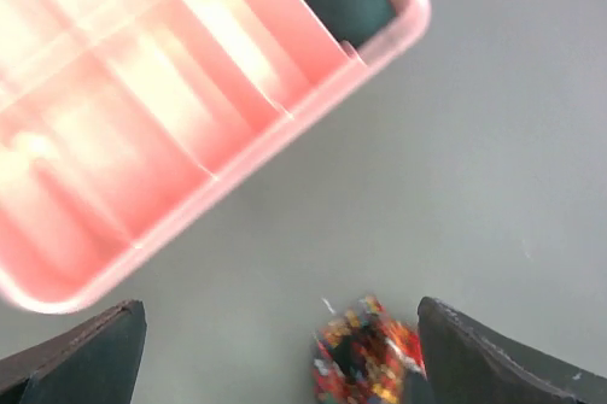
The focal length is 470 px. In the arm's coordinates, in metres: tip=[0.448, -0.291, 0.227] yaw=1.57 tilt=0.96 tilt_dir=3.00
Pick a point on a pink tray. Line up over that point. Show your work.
Pink tray: at (79, 103)
Where the gripper would land: (226, 295)
Error right in the image: about -0.105 m
Error up in the image: about 0.133 m
Image right, in the arm's axes = (cos(yaw), sin(yaw)) = (cos(1.57), sin(1.57)) = (0.001, 1.000)
Image up, in the arm's axes = (-sin(yaw), cos(yaw)) = (-1.000, 0.001)
Move = error right * image right + error up * image up = -0.105 * (0.001, 1.000) + 0.133 * (-1.000, 0.001) = (-0.133, -0.105) m
Goal = tip + move = (0.448, -0.291) + (-0.133, -0.105) = (0.315, -0.396) m
Distance to move = sqrt((-0.133)^2 + (-0.105)^2) = 0.169 m
Already lined up (within 0.02 m)? 0.169 >= 0.02, so no
